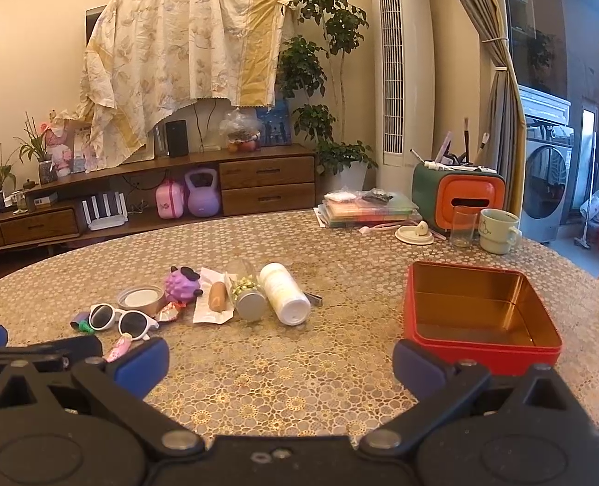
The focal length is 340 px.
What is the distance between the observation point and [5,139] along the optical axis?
158.1 centimetres

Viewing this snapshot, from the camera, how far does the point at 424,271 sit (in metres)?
0.473

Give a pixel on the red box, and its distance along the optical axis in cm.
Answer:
(481, 315), 45.0 cm

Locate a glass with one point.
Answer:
[463,225]

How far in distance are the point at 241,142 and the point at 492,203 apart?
1.438 meters

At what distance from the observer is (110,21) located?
57.11 inches

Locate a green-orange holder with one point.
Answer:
[460,197]

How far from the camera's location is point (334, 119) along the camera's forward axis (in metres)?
1.911

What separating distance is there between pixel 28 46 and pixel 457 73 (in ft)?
8.536

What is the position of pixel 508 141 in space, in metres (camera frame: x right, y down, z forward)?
(1.012, -0.500, 1.391)

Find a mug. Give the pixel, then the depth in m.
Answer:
(499,230), 0.609 m

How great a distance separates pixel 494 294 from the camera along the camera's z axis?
18.03 inches

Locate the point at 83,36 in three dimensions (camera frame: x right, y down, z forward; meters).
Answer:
(-1.266, -1.263, 1.482)

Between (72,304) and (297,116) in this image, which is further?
(297,116)

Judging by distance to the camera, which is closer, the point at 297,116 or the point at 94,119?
the point at 94,119

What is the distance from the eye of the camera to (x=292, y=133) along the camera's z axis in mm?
2048

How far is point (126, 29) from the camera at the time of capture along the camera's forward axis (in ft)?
4.923

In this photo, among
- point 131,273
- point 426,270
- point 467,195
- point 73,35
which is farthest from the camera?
point 73,35

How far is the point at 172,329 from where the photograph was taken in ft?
1.447

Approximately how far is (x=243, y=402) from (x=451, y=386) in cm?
30.0

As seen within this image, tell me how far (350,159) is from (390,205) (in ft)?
3.796
